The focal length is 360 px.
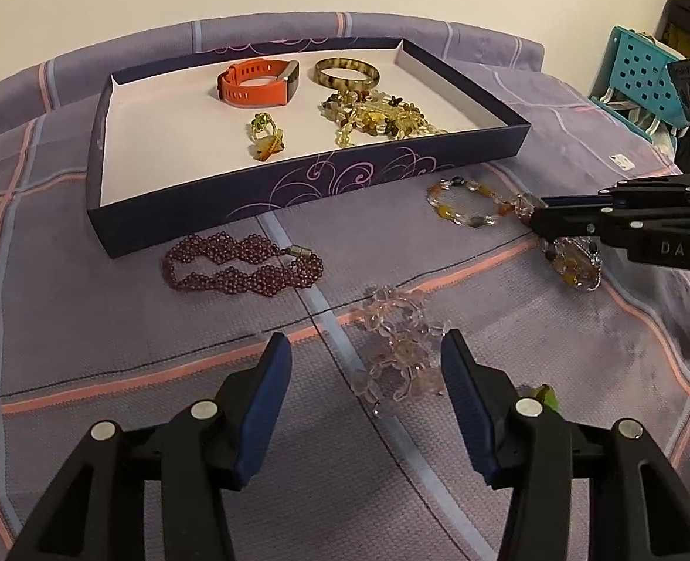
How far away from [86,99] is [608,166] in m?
0.511

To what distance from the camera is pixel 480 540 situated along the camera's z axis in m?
0.098

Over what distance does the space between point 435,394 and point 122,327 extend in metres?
0.132

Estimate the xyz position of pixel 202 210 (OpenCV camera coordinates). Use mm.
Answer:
(-68, -32, 160)

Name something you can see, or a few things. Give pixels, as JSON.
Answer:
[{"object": "pink crystal bracelet", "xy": [400, 345]}]

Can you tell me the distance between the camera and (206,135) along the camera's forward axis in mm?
215

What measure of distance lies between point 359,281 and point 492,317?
0.065m

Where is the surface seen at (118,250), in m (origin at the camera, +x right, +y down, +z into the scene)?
(-0.110, -0.012, 0.149)

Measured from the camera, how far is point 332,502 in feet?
0.346

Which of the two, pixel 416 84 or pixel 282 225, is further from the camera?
pixel 416 84

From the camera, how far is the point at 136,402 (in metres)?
0.115

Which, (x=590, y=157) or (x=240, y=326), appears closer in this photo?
(x=240, y=326)

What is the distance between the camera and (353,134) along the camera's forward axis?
9.29 inches

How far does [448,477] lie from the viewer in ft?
0.373

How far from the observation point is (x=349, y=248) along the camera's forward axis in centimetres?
17.5

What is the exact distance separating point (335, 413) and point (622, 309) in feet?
0.579

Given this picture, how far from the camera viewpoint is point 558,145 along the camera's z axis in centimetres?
28.3

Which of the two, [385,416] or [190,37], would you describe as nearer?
[385,416]
